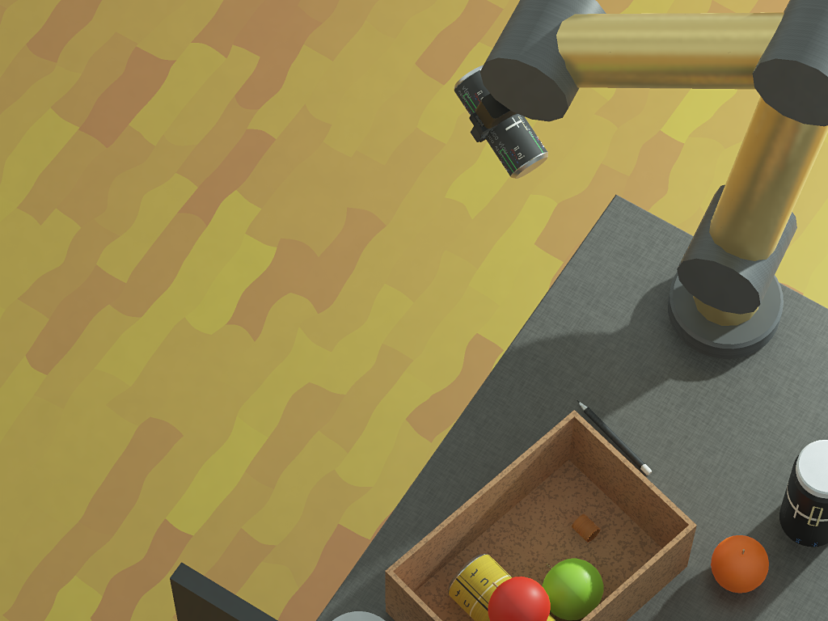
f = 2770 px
range to the spot at pixel (675, 515)	3.18 m.
front-most of the pen at (615, 439), the spot at pixel (816, 86)	The spot at pixel (816, 86).
the cap at (585, 528) camera distance	3.27 m.
farther from lens, the spot at pixel (628, 581) or the spot at pixel (569, 232)	The spot at pixel (569, 232).
the spot at pixel (730, 539) z distance from camera	3.23 m.
d(the pen at (615, 439), the spot at pixel (816, 86))	0.65 m.
